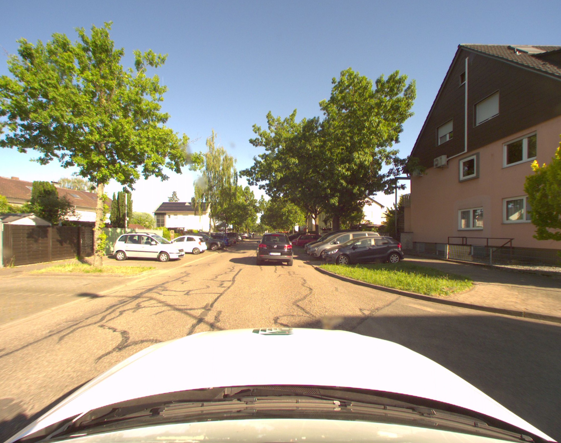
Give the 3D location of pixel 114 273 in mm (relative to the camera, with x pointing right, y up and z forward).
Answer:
(-6563, -2036, 9312)

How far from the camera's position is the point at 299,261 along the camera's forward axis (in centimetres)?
1472

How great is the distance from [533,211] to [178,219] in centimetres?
5704

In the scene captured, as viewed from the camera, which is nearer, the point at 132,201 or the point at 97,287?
the point at 97,287

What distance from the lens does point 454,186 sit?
54.9 ft

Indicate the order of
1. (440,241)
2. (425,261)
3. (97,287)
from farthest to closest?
1. (440,241)
2. (425,261)
3. (97,287)

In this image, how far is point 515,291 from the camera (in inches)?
253

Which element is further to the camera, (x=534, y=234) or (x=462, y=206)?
(x=462, y=206)

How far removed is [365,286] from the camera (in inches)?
299

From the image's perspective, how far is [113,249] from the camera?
1387cm

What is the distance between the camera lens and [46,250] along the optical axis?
11.8 m

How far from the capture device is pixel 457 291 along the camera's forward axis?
643 centimetres

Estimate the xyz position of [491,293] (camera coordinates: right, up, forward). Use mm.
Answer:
(5198, -1764, 6266)

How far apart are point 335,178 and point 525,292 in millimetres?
11417

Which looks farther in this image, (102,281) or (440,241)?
(440,241)

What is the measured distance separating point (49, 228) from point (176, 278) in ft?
28.0

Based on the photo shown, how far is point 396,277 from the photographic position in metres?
7.65

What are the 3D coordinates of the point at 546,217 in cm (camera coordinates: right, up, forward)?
(911, 13, 894)

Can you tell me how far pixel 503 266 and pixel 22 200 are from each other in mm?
42012

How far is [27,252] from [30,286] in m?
5.27

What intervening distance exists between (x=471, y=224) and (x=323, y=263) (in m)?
9.43

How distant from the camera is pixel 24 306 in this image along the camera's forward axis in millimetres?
5216

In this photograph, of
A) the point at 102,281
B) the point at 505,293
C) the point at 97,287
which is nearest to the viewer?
the point at 505,293
